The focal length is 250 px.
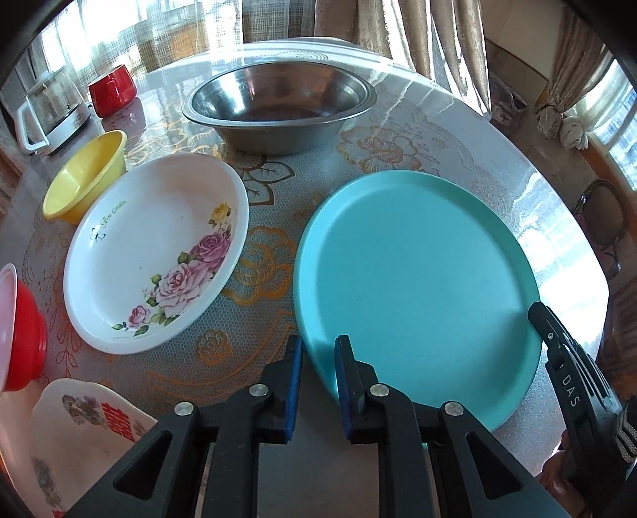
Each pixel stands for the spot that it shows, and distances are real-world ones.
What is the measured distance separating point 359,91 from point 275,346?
22.6 cm

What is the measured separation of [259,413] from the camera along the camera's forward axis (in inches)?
2.68

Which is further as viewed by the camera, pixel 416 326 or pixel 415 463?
pixel 416 326

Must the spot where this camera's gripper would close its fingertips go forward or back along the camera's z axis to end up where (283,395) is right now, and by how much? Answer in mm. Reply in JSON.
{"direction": "back", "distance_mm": 55}

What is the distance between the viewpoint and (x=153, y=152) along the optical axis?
0.194 metres

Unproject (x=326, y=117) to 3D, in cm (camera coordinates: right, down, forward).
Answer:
(0.7, -11.0, 14.1)

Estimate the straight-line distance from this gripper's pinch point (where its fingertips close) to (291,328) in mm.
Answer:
16

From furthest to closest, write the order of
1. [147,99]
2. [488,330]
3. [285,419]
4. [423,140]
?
1. [147,99]
2. [423,140]
3. [488,330]
4. [285,419]

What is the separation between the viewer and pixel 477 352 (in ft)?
0.441

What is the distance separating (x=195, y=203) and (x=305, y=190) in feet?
0.275

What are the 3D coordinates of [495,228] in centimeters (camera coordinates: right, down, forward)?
(15.7, -4.3, 17.1)

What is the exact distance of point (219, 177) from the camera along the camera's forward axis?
150mm

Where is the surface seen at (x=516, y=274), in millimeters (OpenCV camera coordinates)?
(171, -3, 158)

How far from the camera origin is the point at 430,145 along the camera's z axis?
22.7 cm

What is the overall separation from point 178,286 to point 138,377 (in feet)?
0.214

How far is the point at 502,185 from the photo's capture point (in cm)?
22.0

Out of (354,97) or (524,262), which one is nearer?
(524,262)

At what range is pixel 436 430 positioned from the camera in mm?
61

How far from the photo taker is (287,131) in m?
0.152

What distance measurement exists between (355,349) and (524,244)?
8.52 inches

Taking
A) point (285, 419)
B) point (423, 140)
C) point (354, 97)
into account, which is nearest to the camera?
point (285, 419)

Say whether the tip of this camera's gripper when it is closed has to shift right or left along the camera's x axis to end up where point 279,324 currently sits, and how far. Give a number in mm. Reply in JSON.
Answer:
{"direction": "left", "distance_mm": 21}

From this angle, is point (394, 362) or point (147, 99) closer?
point (394, 362)

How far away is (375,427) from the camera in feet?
0.211

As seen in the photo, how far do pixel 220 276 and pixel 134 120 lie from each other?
342mm

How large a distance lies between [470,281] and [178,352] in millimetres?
202

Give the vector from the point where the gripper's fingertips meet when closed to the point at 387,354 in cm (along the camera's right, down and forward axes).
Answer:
(4.1, 0.9, 0.2)
